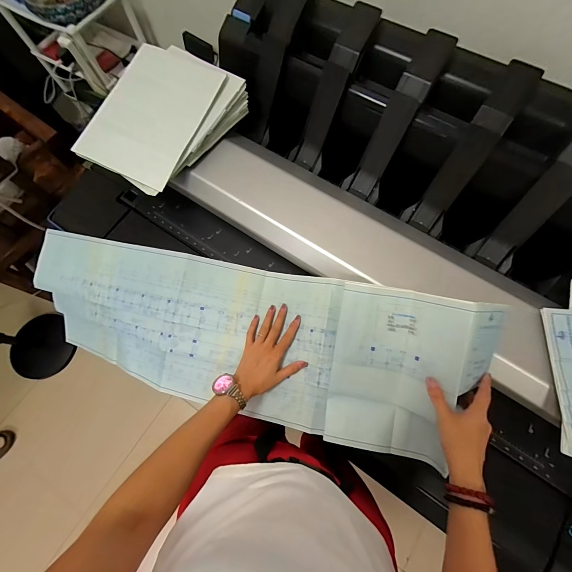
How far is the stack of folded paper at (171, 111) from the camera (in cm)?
61.6
